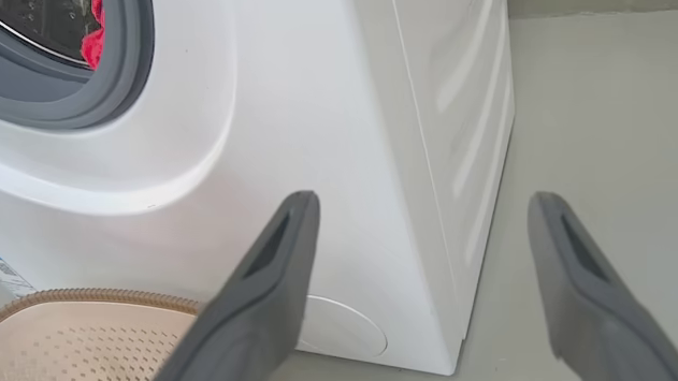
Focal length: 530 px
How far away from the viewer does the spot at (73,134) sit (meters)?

0.450 m.

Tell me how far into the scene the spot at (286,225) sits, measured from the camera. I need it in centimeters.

9.0 cm.

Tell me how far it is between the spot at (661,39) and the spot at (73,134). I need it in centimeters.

84.6 cm.

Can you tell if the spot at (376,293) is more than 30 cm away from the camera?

Yes.

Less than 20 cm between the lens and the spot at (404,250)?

No.

